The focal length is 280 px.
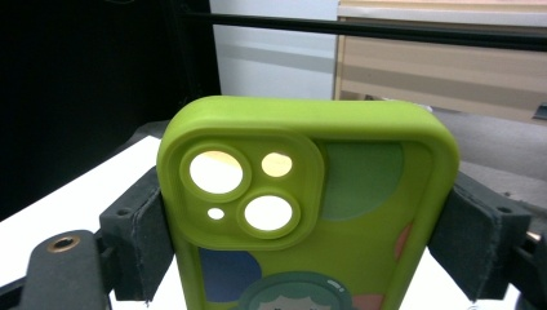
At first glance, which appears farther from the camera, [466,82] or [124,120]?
[124,120]

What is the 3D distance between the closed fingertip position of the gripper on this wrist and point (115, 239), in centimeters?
6.8

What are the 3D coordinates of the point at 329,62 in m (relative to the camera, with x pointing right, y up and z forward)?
(0.281, 0.456, 1.388)

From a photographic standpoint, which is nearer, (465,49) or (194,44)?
(465,49)

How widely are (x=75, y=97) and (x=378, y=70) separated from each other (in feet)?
4.489

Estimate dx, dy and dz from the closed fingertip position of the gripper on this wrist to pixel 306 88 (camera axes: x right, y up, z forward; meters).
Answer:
(0.174, 0.368, 1.421)

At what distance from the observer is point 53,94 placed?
1.129 m

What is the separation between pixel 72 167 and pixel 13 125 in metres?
0.318

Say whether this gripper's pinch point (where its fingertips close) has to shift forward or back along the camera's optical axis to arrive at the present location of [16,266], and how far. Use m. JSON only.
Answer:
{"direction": "forward", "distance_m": 0.244}

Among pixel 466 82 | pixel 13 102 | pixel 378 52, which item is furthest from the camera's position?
pixel 378 52

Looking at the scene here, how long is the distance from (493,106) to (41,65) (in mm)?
1791

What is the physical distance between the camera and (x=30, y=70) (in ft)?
3.377

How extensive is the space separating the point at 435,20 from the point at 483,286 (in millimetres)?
1246

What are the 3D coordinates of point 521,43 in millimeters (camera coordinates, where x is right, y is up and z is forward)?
(659, 294, 738)

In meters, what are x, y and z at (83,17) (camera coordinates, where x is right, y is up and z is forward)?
(-0.778, 0.562, 1.140)

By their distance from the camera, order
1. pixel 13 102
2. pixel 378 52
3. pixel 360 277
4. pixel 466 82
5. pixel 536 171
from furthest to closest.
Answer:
pixel 536 171 > pixel 378 52 > pixel 466 82 > pixel 13 102 > pixel 360 277

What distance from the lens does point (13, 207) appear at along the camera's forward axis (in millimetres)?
1103

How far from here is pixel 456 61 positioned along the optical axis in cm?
112.0

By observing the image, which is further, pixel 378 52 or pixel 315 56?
pixel 315 56

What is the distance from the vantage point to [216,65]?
146.5 cm

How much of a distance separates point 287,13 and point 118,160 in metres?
1.105

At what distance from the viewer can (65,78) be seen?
115.1cm

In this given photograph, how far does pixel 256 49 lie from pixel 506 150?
1.488 metres

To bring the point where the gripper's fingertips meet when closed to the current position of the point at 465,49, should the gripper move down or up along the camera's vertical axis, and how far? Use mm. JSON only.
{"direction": "up", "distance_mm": 415}

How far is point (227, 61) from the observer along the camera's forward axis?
1.733 metres

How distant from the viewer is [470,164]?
144.5 cm

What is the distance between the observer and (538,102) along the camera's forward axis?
41.49 inches
